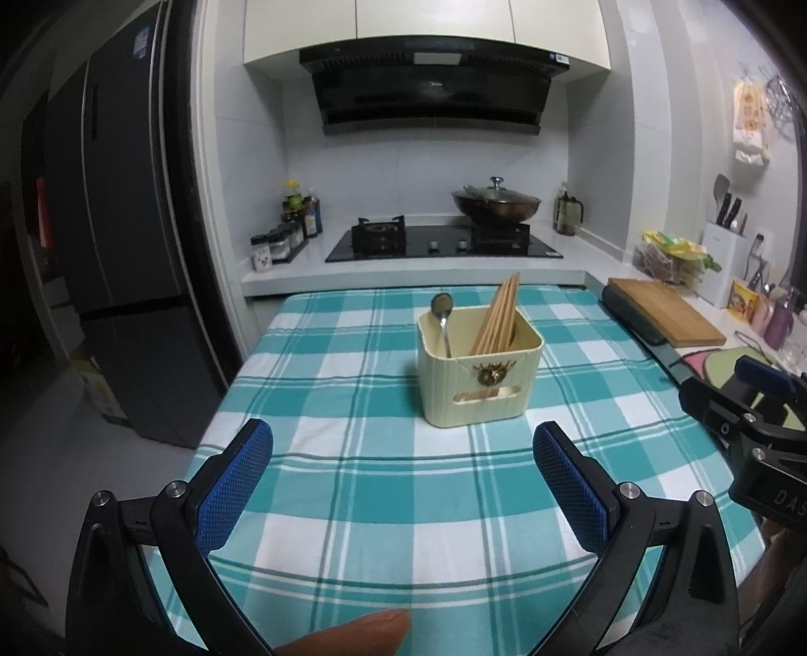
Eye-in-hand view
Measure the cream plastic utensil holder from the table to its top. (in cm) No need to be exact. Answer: approximately 12 cm
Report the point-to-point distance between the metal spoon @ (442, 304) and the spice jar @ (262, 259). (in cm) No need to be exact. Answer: approximately 65 cm
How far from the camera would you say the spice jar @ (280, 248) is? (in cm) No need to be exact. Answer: approximately 91 cm
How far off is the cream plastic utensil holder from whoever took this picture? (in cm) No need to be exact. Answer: approximately 39 cm
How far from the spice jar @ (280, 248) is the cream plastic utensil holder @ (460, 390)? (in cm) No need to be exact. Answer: approximately 77 cm
